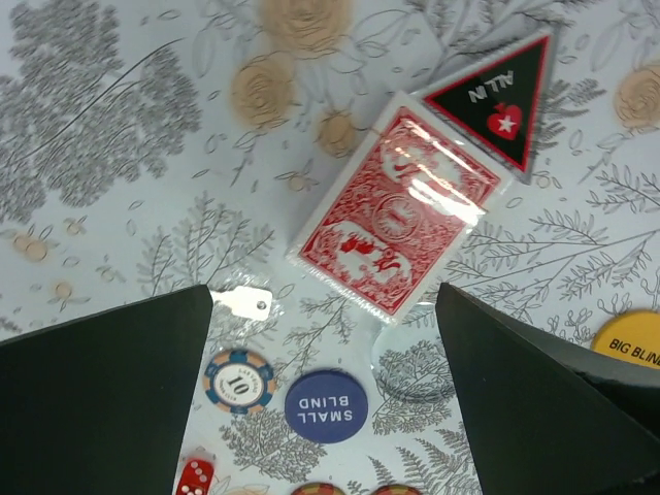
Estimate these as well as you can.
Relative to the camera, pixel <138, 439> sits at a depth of 3.7 in.
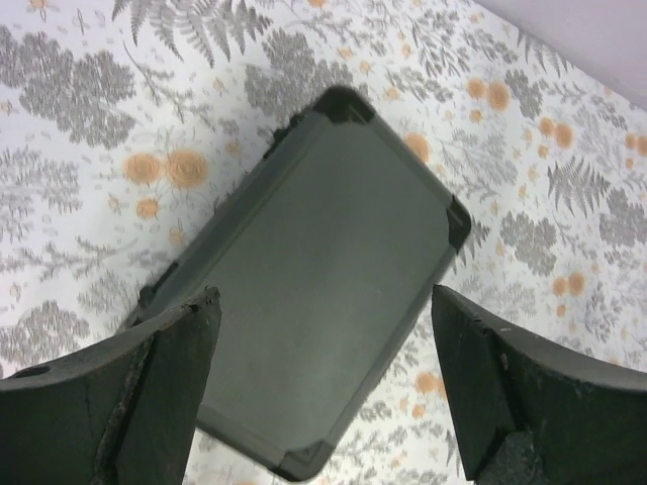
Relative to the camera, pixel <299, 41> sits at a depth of 17.5 in.
